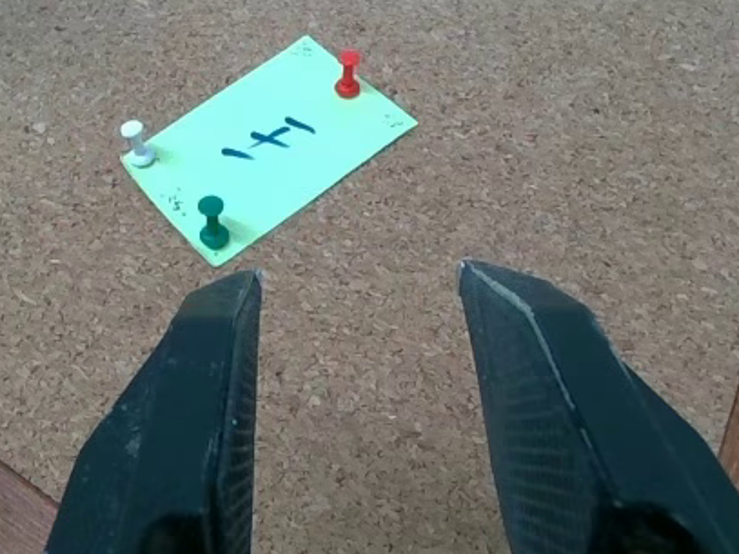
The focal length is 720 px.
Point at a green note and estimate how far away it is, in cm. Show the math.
Location: (266, 153)
Edges: (164, 217), (337, 93)
Span in pixels = √((337 − 164)² + (217 − 93)²) = 213 px
Physical span ≈ 6.4 cm
Distance = focal length × physical span ÷ span in pixels = 720 × 6.4 ÷ 213 = 21.6 cm
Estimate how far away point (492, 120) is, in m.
0.209
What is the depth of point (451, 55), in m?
0.224
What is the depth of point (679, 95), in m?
0.209
